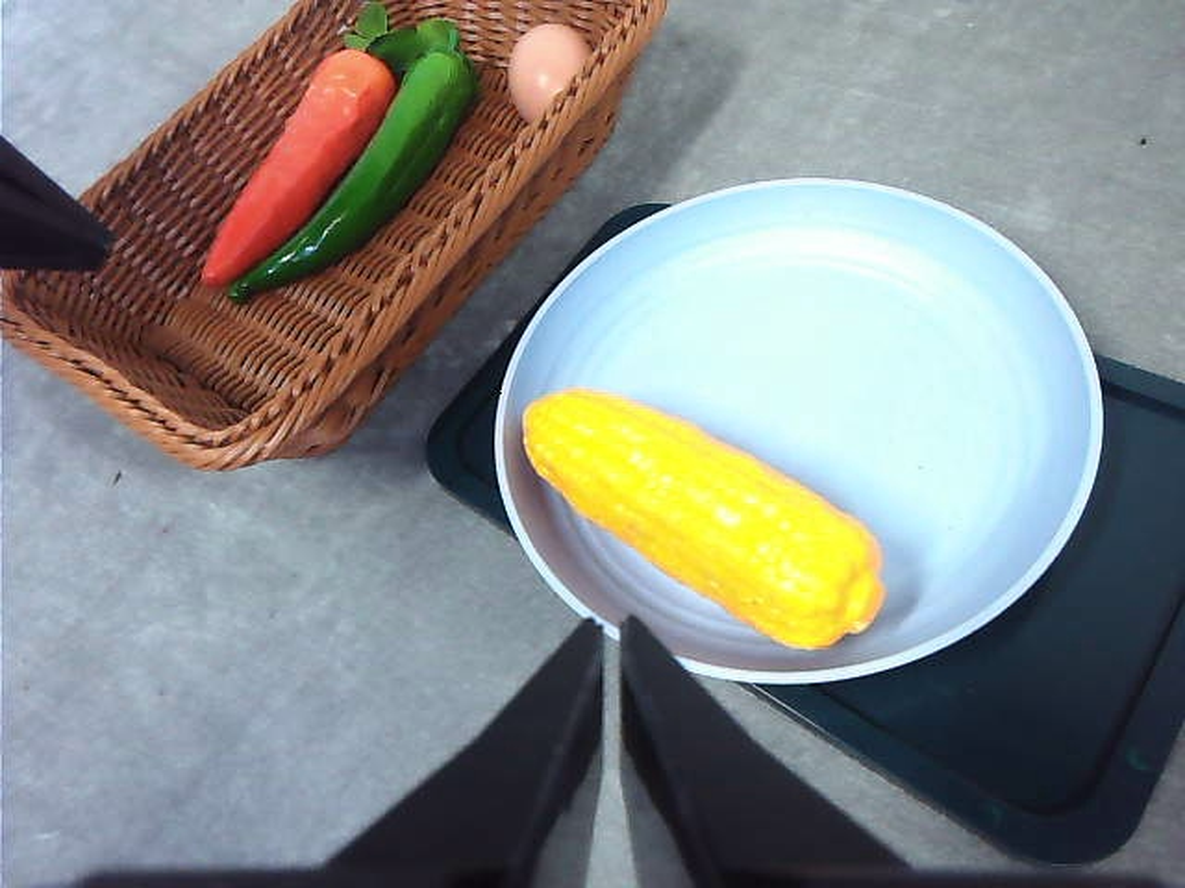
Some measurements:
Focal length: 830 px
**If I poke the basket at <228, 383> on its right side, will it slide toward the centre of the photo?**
No.

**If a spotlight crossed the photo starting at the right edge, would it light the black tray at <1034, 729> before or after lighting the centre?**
Before.

